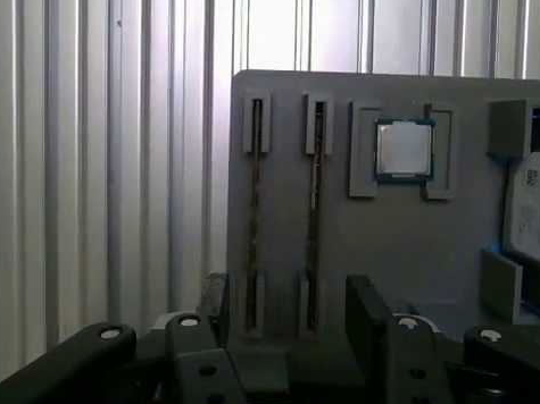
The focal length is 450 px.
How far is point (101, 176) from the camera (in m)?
0.285
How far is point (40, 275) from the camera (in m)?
0.288
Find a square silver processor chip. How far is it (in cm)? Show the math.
Location: (404, 149)
Opposite edges: (403, 178), (405, 120)
Span in the image = √((405 − 403)² + (178 − 120)²) = 58 px
Real span ≈ 3.4 cm
Distance = focal length × real span ÷ span in the image = 450 × 3.4 ÷ 58 = 26.4 cm
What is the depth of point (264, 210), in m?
0.277
